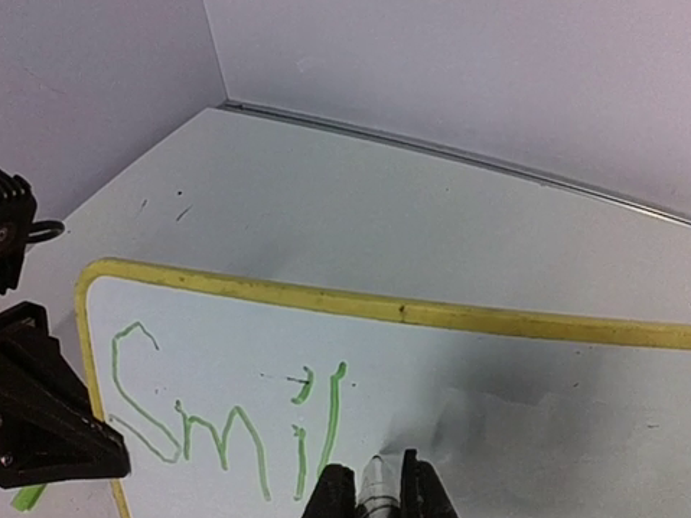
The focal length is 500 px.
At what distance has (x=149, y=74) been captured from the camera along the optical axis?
585 mm

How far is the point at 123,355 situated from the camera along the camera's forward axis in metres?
0.183

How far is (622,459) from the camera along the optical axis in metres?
0.125

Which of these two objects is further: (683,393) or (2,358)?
(2,358)

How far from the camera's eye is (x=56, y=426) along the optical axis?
181mm

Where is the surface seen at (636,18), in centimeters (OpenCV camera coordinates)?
(24.7, -20.4, 33.8)

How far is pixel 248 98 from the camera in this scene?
692mm

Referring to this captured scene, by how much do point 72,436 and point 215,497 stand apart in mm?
68

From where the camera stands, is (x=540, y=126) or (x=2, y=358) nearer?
(x=2, y=358)

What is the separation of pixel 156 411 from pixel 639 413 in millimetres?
170

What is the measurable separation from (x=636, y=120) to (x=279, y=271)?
0.363 metres

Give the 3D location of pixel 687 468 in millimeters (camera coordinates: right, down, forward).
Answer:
(103, 66, 118)

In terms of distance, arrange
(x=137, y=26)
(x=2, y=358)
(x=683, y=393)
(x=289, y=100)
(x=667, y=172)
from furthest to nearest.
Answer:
(x=289, y=100) > (x=137, y=26) > (x=667, y=172) > (x=2, y=358) > (x=683, y=393)

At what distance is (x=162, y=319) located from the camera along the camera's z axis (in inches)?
6.81

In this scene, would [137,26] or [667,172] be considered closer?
[667,172]

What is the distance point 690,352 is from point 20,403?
24.7 centimetres

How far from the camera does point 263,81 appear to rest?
0.651 meters

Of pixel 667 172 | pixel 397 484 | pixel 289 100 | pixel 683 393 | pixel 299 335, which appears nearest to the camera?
pixel 397 484

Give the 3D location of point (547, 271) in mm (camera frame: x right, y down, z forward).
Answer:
(166, 12, 388)

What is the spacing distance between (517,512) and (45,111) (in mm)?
583

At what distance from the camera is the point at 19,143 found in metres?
0.470

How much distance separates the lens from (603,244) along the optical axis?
398 mm

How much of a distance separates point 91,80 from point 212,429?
511mm
